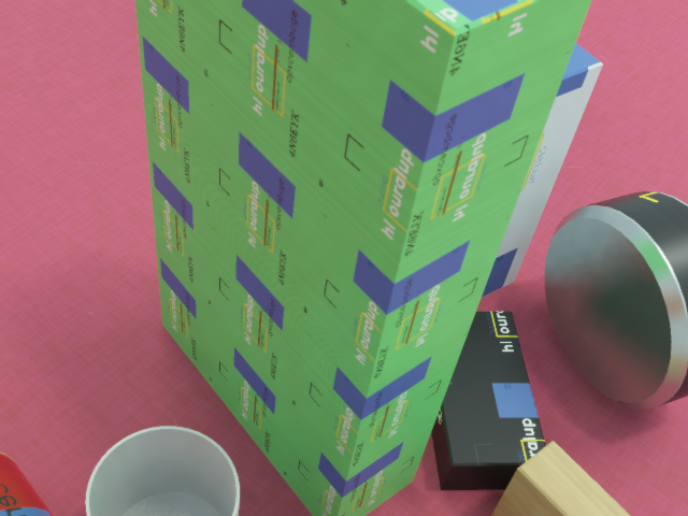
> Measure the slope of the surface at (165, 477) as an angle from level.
87°
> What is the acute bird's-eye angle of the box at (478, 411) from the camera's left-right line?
86°
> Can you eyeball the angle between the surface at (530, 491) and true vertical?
0°
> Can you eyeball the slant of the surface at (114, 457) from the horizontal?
89°
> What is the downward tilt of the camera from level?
49°
